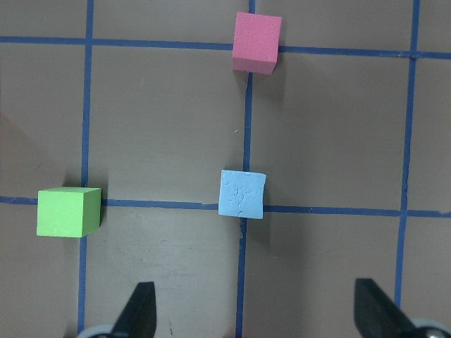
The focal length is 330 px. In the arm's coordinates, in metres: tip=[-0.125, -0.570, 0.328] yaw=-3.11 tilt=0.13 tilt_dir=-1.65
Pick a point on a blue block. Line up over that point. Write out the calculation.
Blue block: pixel (242, 188)
Spot straight below the gripper: (236, 217)
Gap right in the image ≈ 0.009 m
Gap up in the image ≈ 0.039 m
Image right, in the arm's axes = (cos(yaw), sin(yaw)) = (cos(-3.11), sin(-3.11)) = (-1.000, -0.032)
Image up, in the arm's axes = (-sin(yaw), cos(yaw)) = (0.032, -1.000)
Move = gap right · image right + gap up · image up = 0.009 · (-1.000, -0.032) + 0.039 · (0.032, -1.000) = (-0.008, -0.039) m
New position = tip + move = (-0.125, -0.570) + (-0.008, -0.039) = (-0.133, -0.609) m
Distance to move = √((-0.008)² + (-0.039)²) = 0.040 m
Lined up before moving (within 0.02 m)? 0.040 ≥ 0.02, so no
